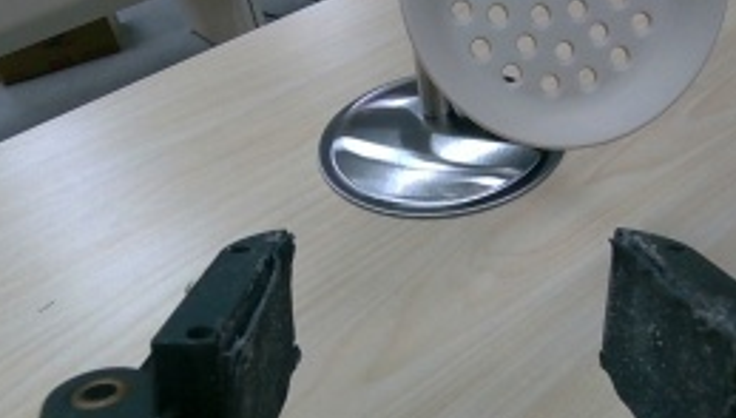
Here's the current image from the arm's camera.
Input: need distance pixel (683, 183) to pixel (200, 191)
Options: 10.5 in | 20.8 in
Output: 10.5 in
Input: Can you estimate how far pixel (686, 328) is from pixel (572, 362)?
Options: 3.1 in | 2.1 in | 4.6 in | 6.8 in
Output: 6.8 in
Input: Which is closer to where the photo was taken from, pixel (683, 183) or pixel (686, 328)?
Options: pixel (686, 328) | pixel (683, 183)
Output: pixel (686, 328)
